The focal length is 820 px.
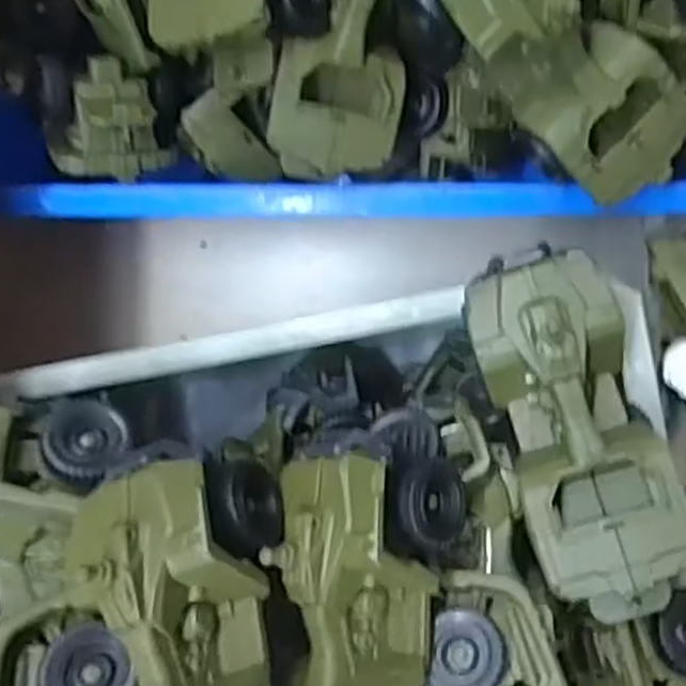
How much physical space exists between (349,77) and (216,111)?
0.313 ft

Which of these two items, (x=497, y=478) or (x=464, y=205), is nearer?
(x=497, y=478)

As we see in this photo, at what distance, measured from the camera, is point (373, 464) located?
0.382 m

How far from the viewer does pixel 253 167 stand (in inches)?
22.48

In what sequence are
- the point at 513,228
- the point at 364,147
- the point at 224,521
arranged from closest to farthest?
the point at 224,521 → the point at 364,147 → the point at 513,228

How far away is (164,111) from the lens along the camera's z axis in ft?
1.831

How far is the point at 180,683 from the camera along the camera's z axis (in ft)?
1.171

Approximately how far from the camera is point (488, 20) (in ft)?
1.298

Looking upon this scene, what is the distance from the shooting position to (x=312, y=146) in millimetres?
492

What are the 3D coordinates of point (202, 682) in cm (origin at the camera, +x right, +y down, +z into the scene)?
(-6.0, 14.7, 36.9)

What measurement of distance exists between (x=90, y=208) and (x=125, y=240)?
0.153 meters

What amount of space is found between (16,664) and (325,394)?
21.2 cm

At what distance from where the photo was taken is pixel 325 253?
68.5cm

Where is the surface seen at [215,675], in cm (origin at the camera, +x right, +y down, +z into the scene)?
(-5.6, 14.8, 37.7)

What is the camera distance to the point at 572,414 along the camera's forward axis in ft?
1.353

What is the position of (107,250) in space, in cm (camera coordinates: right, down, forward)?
(-20.0, -7.9, 71.7)

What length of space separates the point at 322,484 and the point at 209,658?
0.091m

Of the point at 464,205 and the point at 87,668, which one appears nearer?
the point at 87,668

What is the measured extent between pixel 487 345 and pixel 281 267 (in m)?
0.295

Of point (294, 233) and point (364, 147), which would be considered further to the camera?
point (294, 233)

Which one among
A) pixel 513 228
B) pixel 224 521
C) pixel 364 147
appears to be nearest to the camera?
pixel 224 521

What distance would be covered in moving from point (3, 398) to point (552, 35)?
0.385 m

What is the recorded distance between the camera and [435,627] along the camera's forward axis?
415 mm
